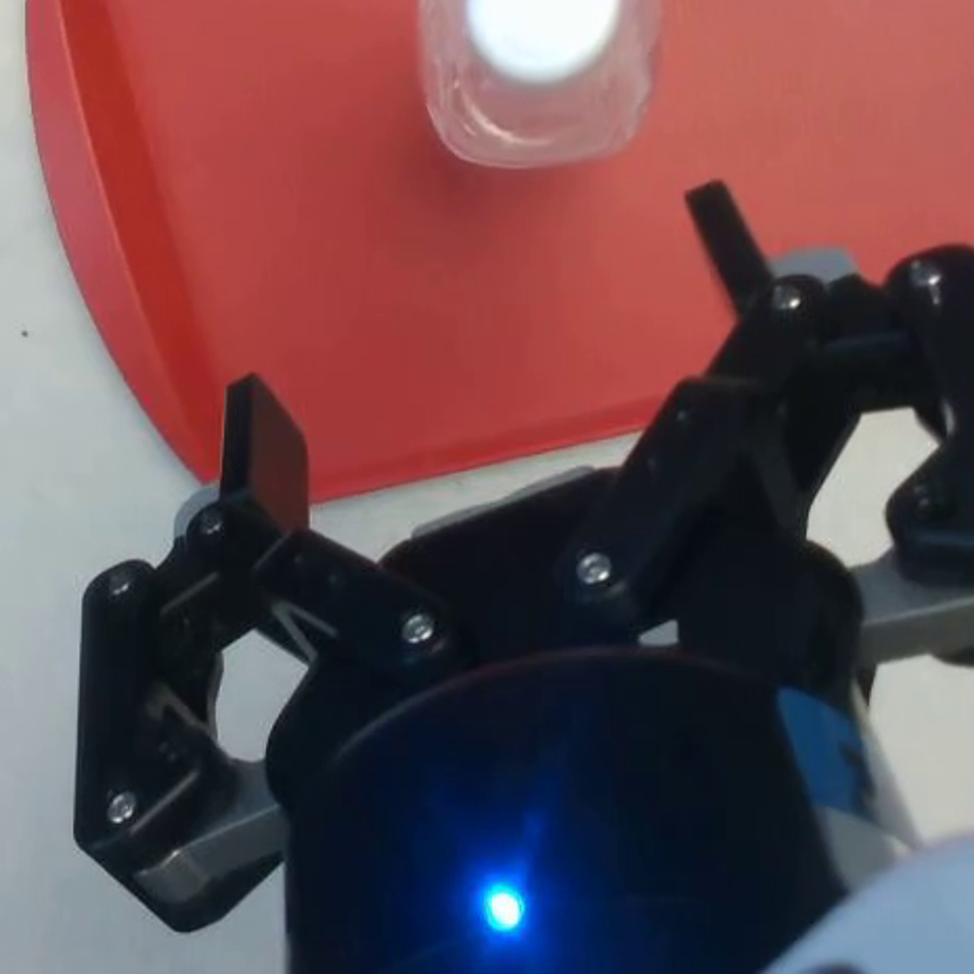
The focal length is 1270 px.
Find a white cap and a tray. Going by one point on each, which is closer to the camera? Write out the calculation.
White cap: pixel (541, 21), depth ~ 26.0 cm
Tray: pixel (267, 214), depth ~ 50.2 cm
Depths: 26.0 < 50.2
Closer to the camera: white cap
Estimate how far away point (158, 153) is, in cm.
50.0
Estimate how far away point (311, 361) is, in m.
0.514
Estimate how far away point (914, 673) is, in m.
0.512
